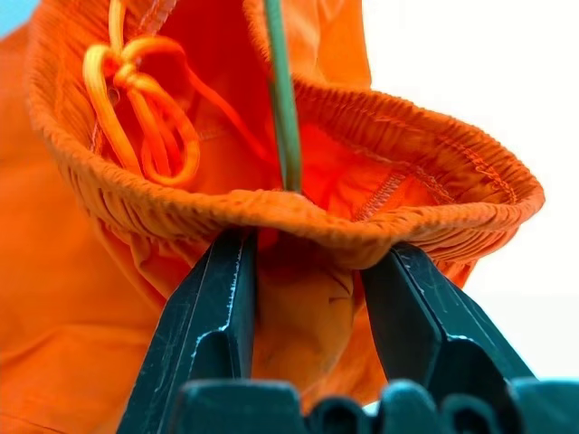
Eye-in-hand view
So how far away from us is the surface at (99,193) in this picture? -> 8cm
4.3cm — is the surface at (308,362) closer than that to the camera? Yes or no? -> No
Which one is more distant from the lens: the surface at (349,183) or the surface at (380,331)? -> The surface at (349,183)
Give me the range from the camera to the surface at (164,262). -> 10cm
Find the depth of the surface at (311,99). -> 11cm
